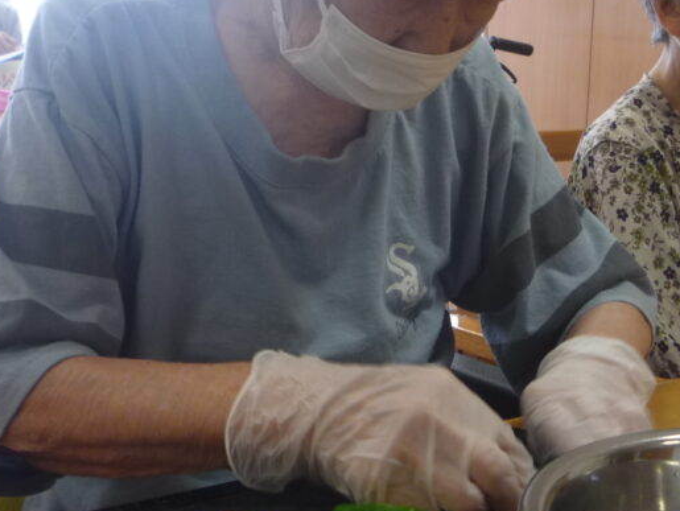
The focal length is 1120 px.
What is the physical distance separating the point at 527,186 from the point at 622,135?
1.73ft

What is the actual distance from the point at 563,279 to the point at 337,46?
367mm

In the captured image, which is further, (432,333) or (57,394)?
(432,333)

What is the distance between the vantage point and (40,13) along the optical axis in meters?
0.99

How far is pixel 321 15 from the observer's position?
96cm

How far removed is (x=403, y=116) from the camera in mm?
1105

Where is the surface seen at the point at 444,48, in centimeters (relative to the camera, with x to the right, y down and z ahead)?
(9, -18, 96)

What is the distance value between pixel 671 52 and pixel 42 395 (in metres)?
1.24

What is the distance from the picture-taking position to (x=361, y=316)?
1037 mm

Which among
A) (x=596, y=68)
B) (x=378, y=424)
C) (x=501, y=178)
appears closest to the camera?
(x=378, y=424)

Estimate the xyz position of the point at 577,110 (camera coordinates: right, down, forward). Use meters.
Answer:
(0.96, -0.59, 4.51)

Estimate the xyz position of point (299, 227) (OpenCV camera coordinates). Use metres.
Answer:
(-0.04, -0.03, 1.01)

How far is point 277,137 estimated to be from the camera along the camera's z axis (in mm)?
1028

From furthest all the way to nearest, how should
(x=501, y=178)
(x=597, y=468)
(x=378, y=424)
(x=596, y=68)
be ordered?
(x=596, y=68), (x=501, y=178), (x=378, y=424), (x=597, y=468)

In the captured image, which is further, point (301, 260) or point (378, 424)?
point (301, 260)

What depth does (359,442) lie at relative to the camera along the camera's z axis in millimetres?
816

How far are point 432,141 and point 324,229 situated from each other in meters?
0.17

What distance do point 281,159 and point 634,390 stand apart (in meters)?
0.38

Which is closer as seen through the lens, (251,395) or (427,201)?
(251,395)

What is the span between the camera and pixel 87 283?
915 millimetres

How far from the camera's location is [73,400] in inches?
33.9

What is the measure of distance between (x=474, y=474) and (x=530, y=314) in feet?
1.23

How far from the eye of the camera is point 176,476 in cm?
95
